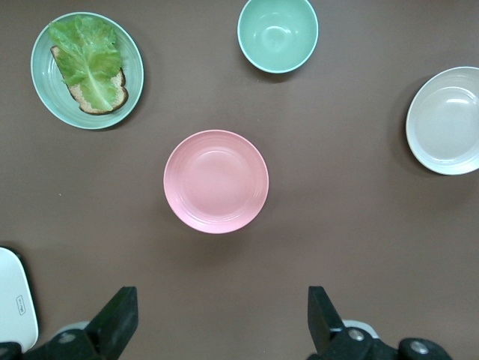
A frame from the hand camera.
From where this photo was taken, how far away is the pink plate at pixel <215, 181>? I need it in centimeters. approximately 56.6 cm
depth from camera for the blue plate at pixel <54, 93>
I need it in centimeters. approximately 52.7 cm
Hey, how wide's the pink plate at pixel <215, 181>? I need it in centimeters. approximately 19.5 cm
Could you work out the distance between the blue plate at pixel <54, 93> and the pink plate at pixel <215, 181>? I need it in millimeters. approximately 336 mm
